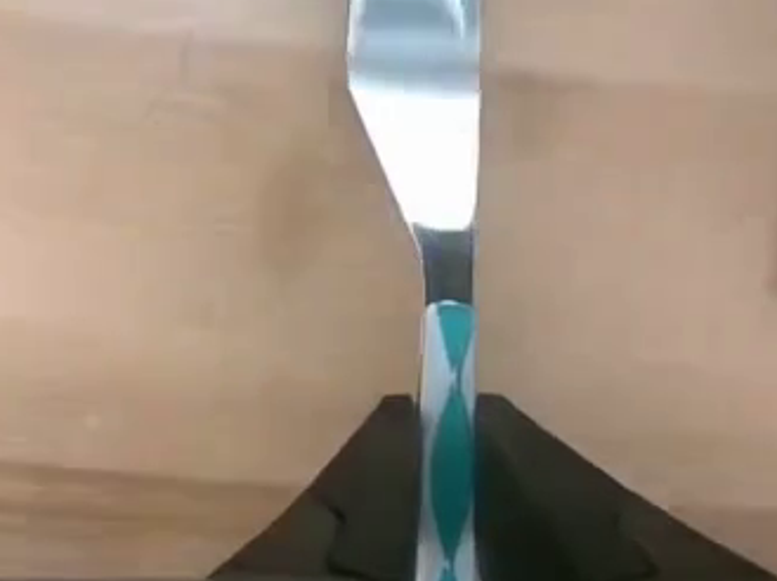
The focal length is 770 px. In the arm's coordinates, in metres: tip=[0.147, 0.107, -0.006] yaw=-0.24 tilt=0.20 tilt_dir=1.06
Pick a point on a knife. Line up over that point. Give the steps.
Knife: pixel (423, 123)
Going straight down, the gripper lands at: (431, 391)
Error right in the picture ≈ -0.002 m
Error up in the picture ≈ 0.043 m
Picture right, in the arm's axes = (cos(yaw), sin(yaw)) = (cos(-0.24), sin(-0.24)) = (0.971, -0.238)
Picture up, in the arm's axes = (-sin(yaw), cos(yaw)) = (0.238, 0.971)
Move = error right × picture right + error up × picture up = -0.002 × (0.971, -0.238) + 0.043 × (0.238, 0.971) = (0.008, 0.042) m
New position = tip + move = (0.147, 0.107) + (0.008, 0.042) = (0.155, 0.149) m
Distance to move = √(0.008² + 0.042²) = 0.043 m
Lined up before the move (within 0.02 m)? 0.043 ≥ 0.02, so no
